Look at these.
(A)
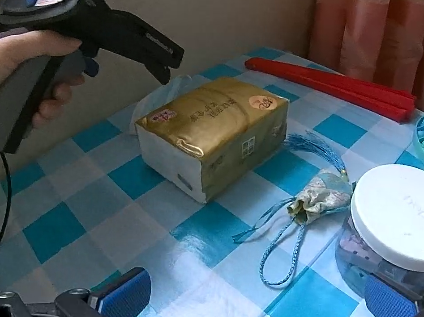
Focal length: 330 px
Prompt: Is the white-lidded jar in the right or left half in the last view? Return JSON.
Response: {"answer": "right"}

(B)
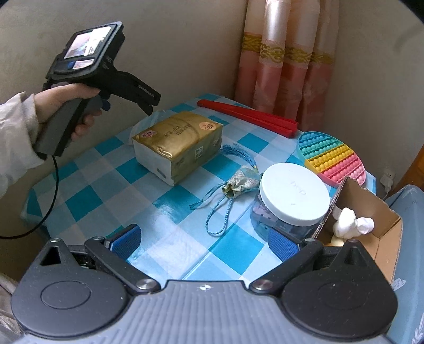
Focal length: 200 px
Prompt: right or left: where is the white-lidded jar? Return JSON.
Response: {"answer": "right"}

